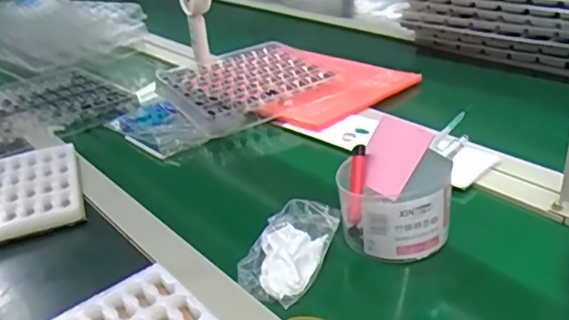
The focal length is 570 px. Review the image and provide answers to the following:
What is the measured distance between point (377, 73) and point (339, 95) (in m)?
0.096

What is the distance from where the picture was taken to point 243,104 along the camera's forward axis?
2.763ft

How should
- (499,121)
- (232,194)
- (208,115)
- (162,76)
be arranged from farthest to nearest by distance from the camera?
(232,194), (499,121), (162,76), (208,115)

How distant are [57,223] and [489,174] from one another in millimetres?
505

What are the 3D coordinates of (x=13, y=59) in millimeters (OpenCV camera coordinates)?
(-518, -192, 1090)

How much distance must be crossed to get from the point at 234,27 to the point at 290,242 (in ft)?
1.975

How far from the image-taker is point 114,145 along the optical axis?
3.134 ft

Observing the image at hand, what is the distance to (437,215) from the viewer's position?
550 millimetres

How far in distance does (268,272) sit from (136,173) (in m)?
0.595

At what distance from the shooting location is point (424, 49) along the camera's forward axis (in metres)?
1.078

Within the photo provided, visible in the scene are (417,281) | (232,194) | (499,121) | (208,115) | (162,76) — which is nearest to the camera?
(417,281)

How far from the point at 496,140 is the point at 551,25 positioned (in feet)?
0.811

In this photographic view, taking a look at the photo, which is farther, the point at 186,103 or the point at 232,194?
the point at 232,194

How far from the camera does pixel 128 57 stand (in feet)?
3.821

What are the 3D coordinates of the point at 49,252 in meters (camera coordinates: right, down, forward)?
(-0.266, 0.104, 0.644)

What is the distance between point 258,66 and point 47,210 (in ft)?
1.462

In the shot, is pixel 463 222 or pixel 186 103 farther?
pixel 186 103

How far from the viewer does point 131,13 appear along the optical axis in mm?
1213

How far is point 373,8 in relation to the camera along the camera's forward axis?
4.290 feet

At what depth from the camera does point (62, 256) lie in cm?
63.2

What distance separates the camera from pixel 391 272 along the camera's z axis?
60.2 cm

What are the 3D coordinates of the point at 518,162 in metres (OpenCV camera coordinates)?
(0.281, 0.003, 0.687)

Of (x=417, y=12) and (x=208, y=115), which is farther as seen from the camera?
(x=417, y=12)
